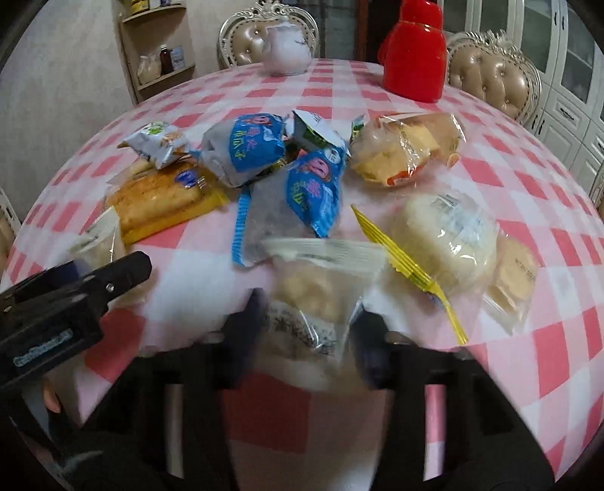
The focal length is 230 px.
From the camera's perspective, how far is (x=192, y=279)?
139 millimetres

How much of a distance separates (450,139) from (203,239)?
211 mm

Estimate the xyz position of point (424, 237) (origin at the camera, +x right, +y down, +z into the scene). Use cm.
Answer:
(5.7, 0.1, 10.1)

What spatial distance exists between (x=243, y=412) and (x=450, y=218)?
0.14 m

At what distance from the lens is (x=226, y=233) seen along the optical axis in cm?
16.0

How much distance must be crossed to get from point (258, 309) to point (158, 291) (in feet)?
0.28

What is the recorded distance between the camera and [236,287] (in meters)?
0.13

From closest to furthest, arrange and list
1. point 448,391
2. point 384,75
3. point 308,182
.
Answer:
point 448,391
point 308,182
point 384,75

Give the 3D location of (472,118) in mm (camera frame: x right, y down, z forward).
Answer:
(338, -238, 331)

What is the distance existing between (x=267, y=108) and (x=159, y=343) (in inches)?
13.58

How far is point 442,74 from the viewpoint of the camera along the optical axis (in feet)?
0.96

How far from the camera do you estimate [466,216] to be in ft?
0.34

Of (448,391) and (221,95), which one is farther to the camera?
(221,95)

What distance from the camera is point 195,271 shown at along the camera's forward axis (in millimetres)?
143

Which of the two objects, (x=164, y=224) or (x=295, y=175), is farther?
(x=164, y=224)

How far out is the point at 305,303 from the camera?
3.95 inches

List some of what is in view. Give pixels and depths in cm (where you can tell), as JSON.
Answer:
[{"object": "red flask", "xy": [415, 53], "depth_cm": 27.8}, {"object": "blue-and-grey bag", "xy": [298, 200], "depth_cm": 12.7}, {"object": "small white pouch", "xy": [155, 144], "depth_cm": 14.6}, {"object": "checked tabletop", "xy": [547, 212]}, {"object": "white teapot", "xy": [287, 49], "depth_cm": 38.4}, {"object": "sliced sandwich bread", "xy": [408, 147], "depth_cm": 13.9}]

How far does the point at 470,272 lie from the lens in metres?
0.09
